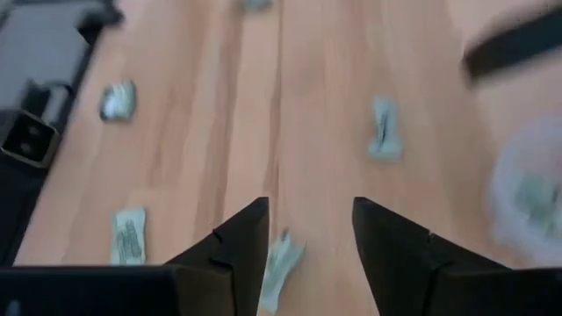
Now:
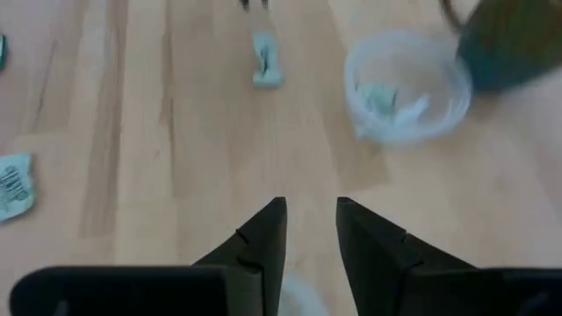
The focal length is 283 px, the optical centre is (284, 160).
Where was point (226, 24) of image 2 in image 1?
[339, 78]
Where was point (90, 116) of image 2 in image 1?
[197, 175]
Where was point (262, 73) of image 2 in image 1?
[379, 143]
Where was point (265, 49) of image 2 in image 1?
[385, 116]
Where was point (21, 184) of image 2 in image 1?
[137, 239]
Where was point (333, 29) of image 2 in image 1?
[467, 89]
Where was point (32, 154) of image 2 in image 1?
[146, 210]
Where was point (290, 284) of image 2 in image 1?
out of view
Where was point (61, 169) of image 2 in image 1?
[168, 231]
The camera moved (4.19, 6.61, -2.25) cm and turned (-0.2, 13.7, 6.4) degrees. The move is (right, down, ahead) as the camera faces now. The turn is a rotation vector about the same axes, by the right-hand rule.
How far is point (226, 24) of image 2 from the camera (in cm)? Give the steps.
Same point in image 1: (339, 78)
Lens distortion: small
Corrected for the turn = (339, 78) rotated by (0.2, -13.7, -6.4) degrees = (261, 76)
Shift in y = 76 - 24 = 52 px
Pixels from centre = 76 - 160 = -84 px
Depth = (focal length * move down - pixels from centre * move ahead) / shift = (283 * 6.61 - (-84) * (-2.25)) / 52 = (1870.63 - 189) / 52 = 1681.63 / 52 = 32.3 cm
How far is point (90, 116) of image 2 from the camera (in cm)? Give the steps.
Same point in image 1: (197, 175)
Lens distortion: small
Corrected for the turn = (197, 175) rotated by (0.2, -13.7, -6.4) degrees = (118, 190)
Shift in y = 190 - 116 = 74 px
Pixels from centre = 190 - 160 = 30 px
Depth = (focal length * move down - pixels from centre * move ahead) / shift = (283 * 6.61 - 30 * (-2.25)) / 74 = (1870.63 - (-67.5)) / 74 = 1938.13 / 74 = 26.2 cm
